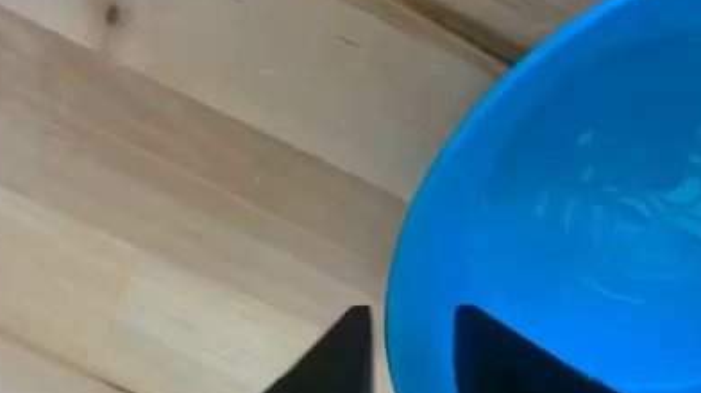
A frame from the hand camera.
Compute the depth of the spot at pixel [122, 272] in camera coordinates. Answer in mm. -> 158mm
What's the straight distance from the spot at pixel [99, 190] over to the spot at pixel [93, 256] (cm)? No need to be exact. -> 2cm
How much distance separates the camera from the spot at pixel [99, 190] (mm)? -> 149mm
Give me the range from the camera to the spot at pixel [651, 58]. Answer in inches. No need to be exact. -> 4in
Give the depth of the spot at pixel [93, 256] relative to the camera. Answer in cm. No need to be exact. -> 16cm
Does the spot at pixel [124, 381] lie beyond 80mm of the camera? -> Yes
